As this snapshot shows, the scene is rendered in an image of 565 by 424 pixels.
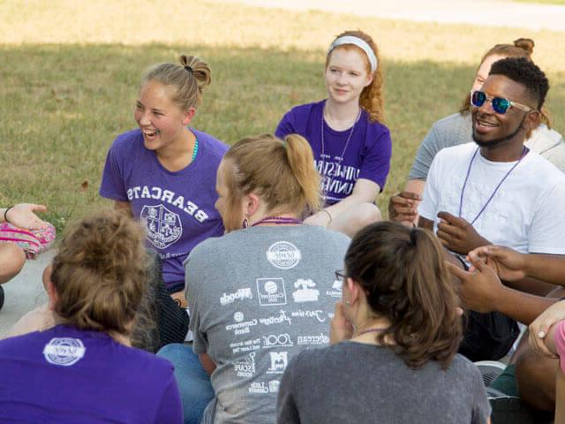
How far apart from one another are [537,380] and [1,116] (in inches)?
433

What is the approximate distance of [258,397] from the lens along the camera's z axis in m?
5.95

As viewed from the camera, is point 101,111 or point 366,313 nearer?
point 366,313

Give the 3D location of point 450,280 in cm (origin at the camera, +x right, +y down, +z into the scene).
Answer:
(45, 18, 491)

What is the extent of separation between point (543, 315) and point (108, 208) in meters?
1.67

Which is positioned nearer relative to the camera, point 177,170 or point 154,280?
point 154,280

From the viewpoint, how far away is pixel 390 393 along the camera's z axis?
15.4 feet

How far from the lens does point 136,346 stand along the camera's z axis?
648 centimetres

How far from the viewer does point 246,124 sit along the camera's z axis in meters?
18.1

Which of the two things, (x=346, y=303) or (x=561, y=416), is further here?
(x=561, y=416)

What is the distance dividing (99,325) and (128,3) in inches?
1120

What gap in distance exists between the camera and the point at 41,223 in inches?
344

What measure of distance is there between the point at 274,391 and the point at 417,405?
1291 mm

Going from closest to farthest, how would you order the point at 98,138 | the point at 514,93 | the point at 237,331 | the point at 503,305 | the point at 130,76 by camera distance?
the point at 237,331 → the point at 503,305 → the point at 514,93 → the point at 98,138 → the point at 130,76

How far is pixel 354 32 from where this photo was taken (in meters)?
10.9

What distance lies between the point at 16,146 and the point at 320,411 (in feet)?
35.8

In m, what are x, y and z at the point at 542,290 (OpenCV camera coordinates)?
(1.22, 0.37, 8.60)

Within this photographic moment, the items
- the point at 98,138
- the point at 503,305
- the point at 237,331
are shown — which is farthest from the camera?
the point at 98,138

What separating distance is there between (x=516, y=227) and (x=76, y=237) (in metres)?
4.00

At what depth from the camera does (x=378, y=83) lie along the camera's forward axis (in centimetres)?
1101

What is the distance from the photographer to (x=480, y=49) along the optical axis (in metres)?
29.2

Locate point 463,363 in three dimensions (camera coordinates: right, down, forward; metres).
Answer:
(0.48, 0.40, 4.87)

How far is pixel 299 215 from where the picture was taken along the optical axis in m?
6.55
